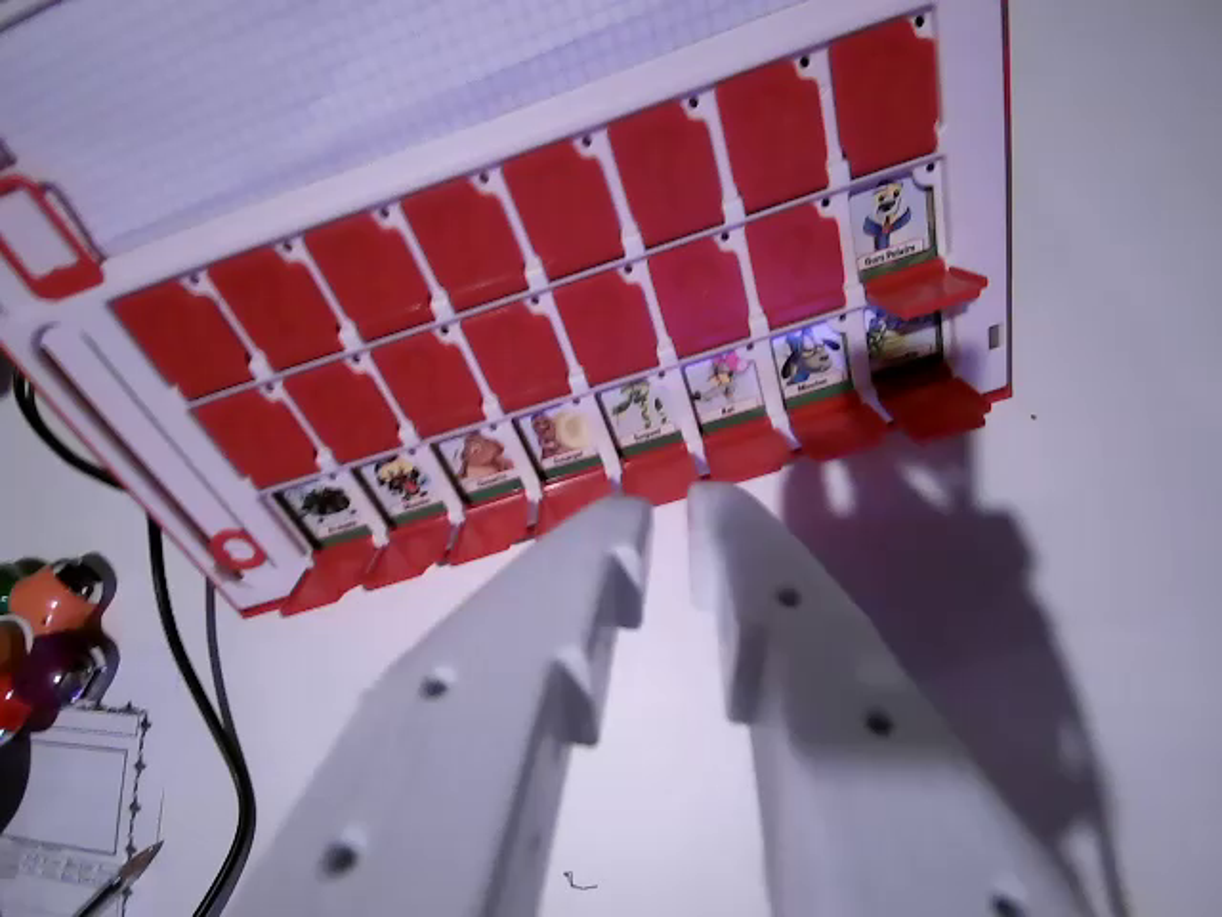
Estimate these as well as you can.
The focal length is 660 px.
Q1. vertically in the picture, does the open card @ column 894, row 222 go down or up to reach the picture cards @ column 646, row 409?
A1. Down

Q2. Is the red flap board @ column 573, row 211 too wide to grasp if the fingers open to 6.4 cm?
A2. No

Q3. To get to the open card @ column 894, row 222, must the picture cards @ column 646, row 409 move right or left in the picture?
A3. Right

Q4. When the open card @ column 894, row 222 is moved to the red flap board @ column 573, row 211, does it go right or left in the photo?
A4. Left

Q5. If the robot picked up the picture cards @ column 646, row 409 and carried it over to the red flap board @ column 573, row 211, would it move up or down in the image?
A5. Up

